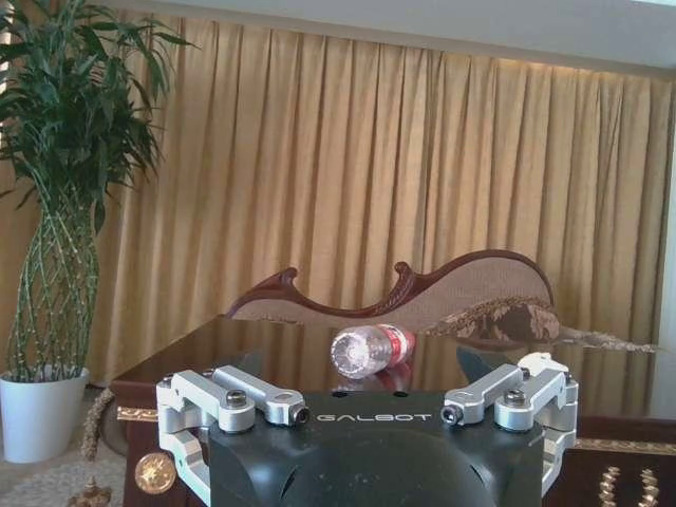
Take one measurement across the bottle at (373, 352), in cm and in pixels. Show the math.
Actual span ≈ 5.9 cm
Endpoints: (369, 326), (376, 372)
Span in pixels = √((376 - 369)² + (372 - 326)²) = 47 px
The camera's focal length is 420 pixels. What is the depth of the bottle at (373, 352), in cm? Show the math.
Distance from the camera = focal length · actual span / span in pixels = 420 · 5.9 / 47 = 52.7 cm
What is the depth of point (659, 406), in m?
0.535
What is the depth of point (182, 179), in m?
2.566
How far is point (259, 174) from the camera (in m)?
2.607
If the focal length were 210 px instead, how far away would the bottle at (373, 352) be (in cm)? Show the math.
Distance from the camera = focal length · actual span / span in pixels = 210 · 5.9 / 47 = 26.4 cm
